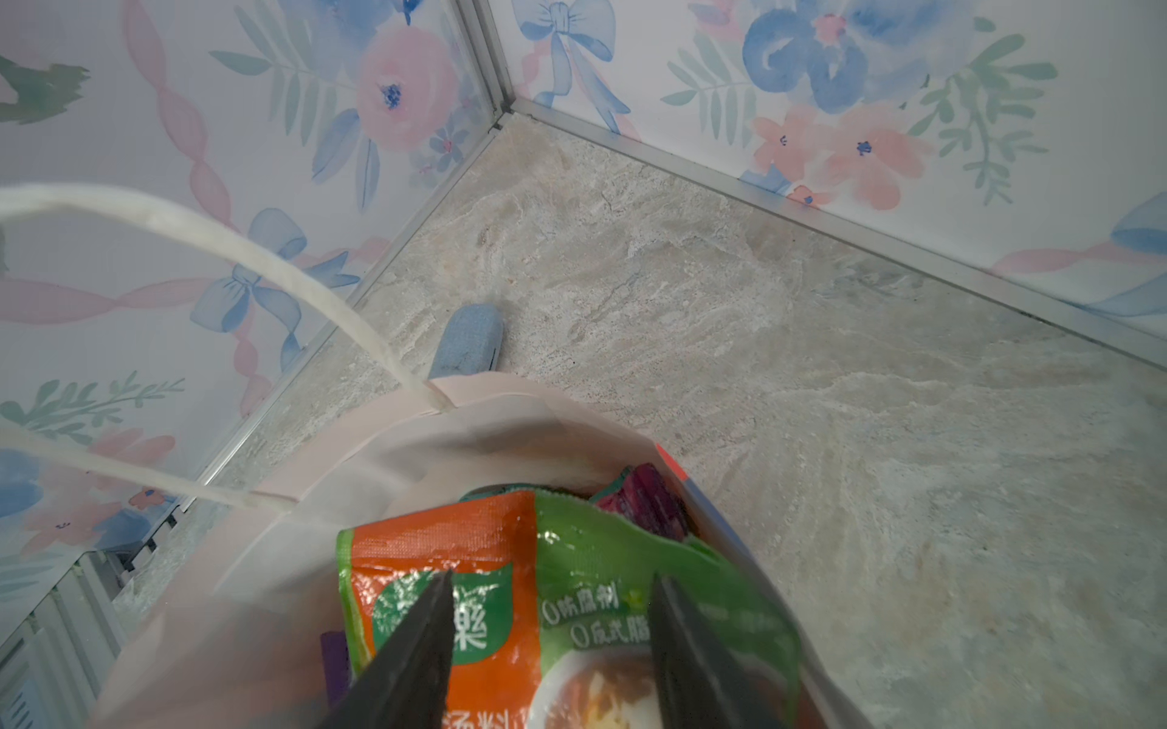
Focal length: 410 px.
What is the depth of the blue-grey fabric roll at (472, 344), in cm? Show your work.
True size ≈ 6.1 cm
Opposite edges: (442, 337), (499, 351)
Size in the image = √((499 - 442)² + (351 - 337)²) = 59 px
Distance = focal length × true size / size in the image = 410 × 6.1 / 59 = 42.4 cm
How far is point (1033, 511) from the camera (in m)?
0.294
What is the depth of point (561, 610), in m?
0.116
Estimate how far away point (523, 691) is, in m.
0.119
